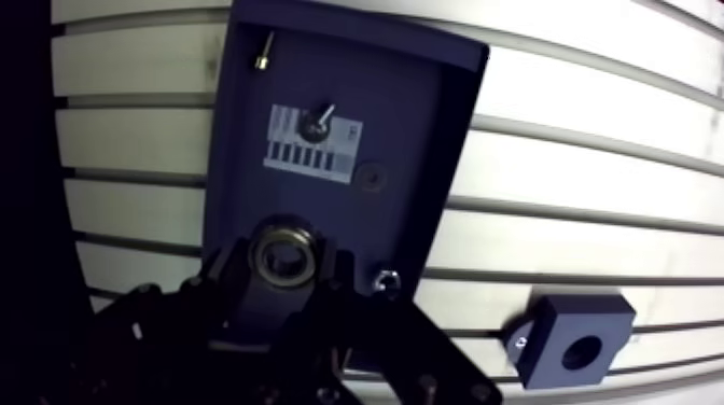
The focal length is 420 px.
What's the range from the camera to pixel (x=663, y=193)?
I'd say 238 mm.
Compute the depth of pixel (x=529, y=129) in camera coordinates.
About 230 mm.
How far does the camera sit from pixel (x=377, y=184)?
It's 232 mm away.
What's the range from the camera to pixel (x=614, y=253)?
Somewhere near 258 mm.
